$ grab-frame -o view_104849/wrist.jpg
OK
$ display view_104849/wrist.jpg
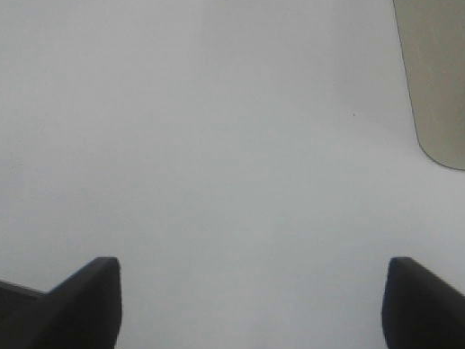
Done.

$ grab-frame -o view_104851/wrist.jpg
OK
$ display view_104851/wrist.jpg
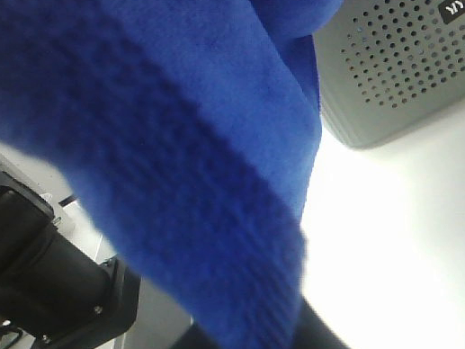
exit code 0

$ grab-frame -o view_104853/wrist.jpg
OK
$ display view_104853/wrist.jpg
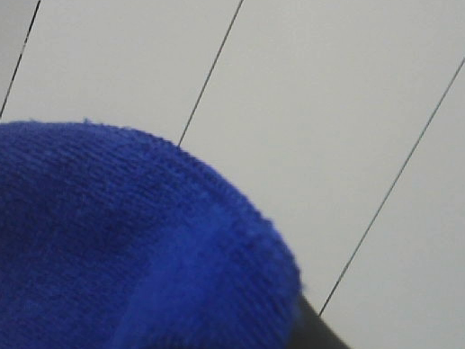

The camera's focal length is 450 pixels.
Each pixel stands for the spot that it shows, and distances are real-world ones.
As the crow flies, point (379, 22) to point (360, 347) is 50.0 centimetres.
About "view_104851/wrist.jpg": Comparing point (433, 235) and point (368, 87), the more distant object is point (368, 87).
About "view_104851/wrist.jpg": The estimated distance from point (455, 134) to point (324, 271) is 18.9 centimetres.
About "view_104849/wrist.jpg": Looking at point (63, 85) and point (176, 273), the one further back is point (63, 85).
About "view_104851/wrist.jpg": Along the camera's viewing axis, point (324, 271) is 40.8 centimetres out.
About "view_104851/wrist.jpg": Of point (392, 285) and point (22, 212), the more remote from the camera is point (22, 212).
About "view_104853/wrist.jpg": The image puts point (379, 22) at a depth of 64.1 centimetres.
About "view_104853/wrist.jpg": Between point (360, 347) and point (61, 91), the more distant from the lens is point (61, 91).
